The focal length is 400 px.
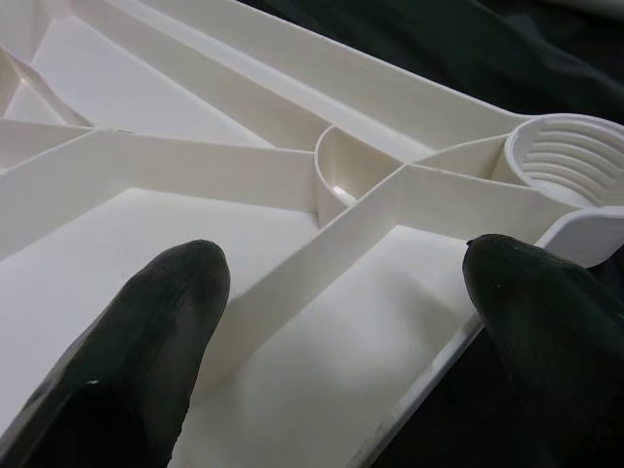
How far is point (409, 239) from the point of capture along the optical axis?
0.169 meters

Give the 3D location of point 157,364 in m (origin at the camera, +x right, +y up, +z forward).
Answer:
(-0.025, -0.021, 0.061)

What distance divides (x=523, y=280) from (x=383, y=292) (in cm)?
7.9

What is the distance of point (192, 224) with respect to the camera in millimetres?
175

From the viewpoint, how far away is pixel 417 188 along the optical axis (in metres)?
0.155

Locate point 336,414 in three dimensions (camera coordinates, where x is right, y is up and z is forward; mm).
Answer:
(6, -58, 125)

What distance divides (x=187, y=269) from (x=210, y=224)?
0.100 metres

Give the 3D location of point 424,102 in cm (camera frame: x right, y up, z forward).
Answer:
(5.4, 6.5, 19.7)

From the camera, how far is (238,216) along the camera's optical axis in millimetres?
179

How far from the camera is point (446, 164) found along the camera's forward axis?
15.8 centimetres

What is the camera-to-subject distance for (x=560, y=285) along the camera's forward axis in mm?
69

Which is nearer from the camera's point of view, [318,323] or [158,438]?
[158,438]

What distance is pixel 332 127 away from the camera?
6.53 inches

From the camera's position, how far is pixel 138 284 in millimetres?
71

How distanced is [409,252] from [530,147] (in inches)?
2.74

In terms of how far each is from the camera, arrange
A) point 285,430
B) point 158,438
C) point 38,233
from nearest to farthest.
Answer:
point 158,438 < point 285,430 < point 38,233

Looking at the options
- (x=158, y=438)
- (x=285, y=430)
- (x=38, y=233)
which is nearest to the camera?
(x=158, y=438)

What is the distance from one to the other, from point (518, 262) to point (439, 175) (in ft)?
0.241

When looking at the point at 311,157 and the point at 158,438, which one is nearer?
the point at 158,438

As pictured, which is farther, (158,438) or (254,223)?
(254,223)

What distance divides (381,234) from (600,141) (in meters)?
0.094

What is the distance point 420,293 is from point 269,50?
179mm

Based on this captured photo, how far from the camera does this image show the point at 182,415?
0.076 metres
